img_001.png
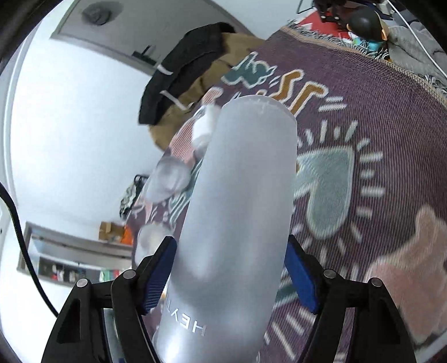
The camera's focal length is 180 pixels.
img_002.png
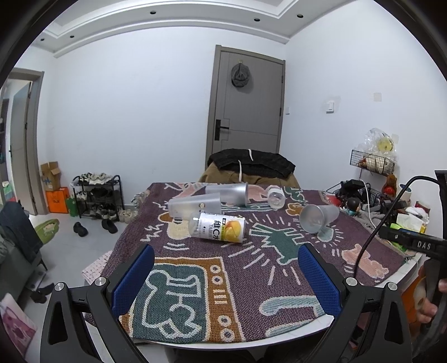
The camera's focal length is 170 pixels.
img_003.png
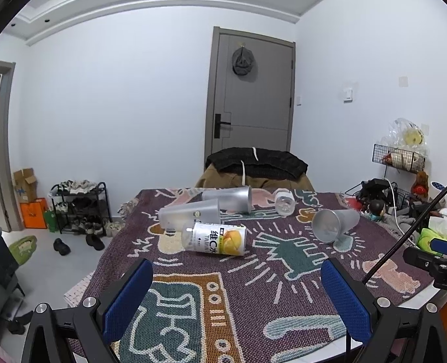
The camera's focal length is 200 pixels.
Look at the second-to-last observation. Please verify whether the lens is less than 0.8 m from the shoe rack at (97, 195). no
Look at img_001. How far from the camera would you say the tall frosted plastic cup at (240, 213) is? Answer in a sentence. The distance from the camera to the tall frosted plastic cup at (240, 213) comes out to 0.099 m.
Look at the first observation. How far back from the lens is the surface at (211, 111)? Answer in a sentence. The z-distance from the camera to the surface at (211, 111) is 0.317 m.
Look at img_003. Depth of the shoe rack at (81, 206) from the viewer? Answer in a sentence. The z-distance from the camera to the shoe rack at (81, 206) is 1.620 m.
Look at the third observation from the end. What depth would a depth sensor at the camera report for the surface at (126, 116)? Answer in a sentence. Measured from the camera, the surface at (126, 116) is 1.430 m away.
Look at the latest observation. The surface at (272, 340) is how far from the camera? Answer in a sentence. The distance from the camera to the surface at (272, 340) comes out to 0.200 m.
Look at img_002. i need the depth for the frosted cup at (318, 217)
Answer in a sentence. The distance from the camera to the frosted cup at (318, 217) comes out to 0.440 m.
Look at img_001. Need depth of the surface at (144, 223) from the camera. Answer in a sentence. The camera is separated from the surface at (144, 223) by 0.538 m.
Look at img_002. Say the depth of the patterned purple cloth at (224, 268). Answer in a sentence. The camera sees the patterned purple cloth at (224, 268) at a depth of 0.319 m.
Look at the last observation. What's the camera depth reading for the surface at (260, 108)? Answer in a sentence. The distance between the lens and the surface at (260, 108) is 1.891 m.
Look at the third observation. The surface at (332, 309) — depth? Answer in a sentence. The surface at (332, 309) sits 0.243 m from the camera.
